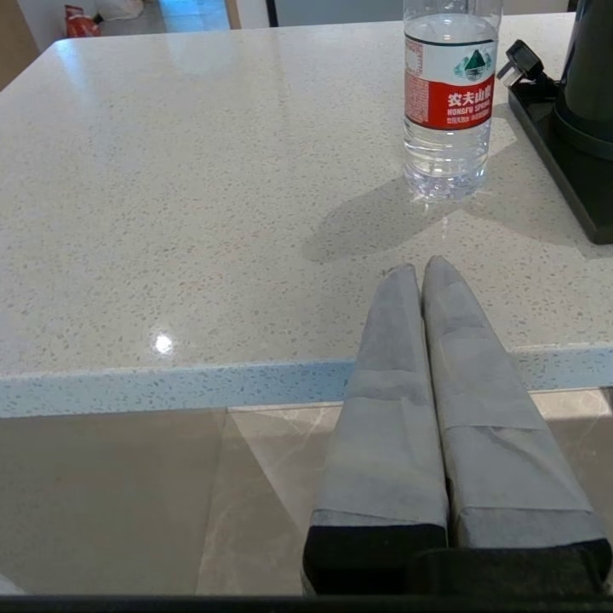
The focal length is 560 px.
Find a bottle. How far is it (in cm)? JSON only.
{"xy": [453, 26], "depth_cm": 34.7}
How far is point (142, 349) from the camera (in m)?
0.339
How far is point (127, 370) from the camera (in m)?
0.328
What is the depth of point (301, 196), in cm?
44.9
